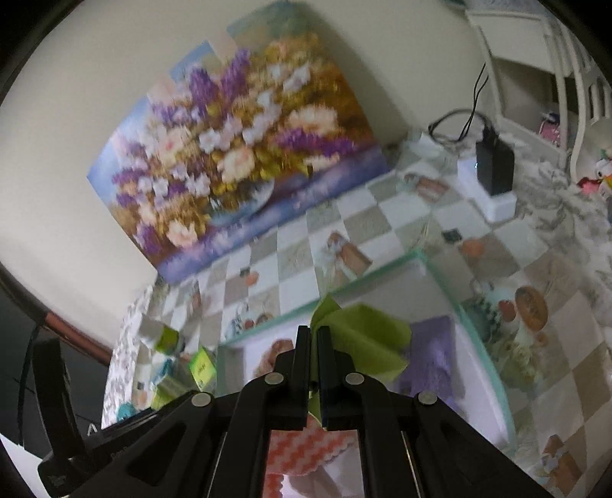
| the spot at (208, 256) depth | 50cm |
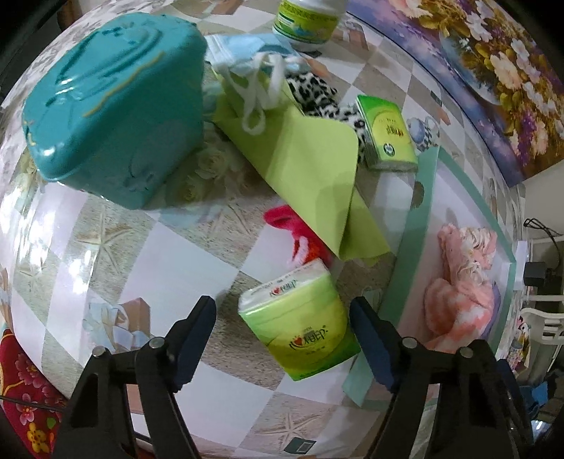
| the spot at (394, 86) depth | 18cm |
